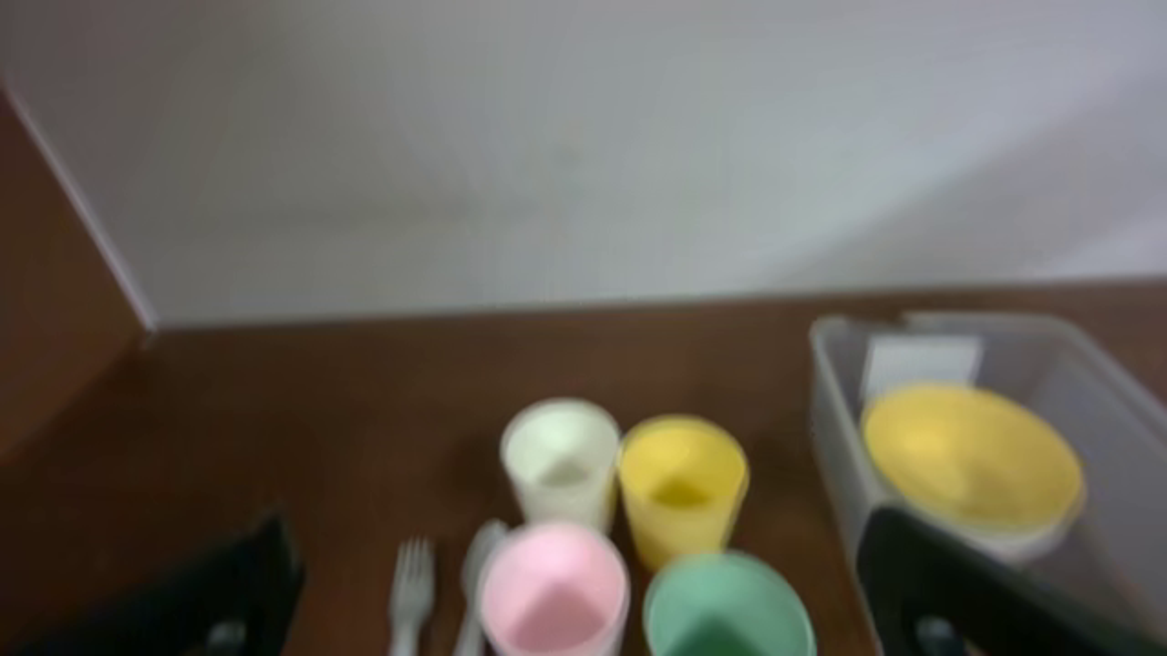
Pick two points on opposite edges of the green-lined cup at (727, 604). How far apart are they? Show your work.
Actual size ≈ 7.6 cm
Endpoints: (646, 604), (801, 604)
Size in the image = 801 - 646 = 155 px
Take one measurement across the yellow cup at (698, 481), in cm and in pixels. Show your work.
Actual size ≈ 7.7 cm
Endpoints: (625, 501), (746, 469)
Size in the image = √((746 - 625)² + (501 - 469)²) = 125 px
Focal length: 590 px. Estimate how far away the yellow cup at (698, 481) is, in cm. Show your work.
Distance from the camera = focal length · actual size / size in the image = 590 · 7.7 / 125 = 36.3 cm
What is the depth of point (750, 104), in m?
0.548
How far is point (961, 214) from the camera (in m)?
0.608
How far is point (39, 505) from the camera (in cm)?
48.3
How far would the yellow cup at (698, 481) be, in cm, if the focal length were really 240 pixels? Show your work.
Distance from the camera = focal length · actual size / size in the image = 240 · 7.7 / 125 = 14.8 cm
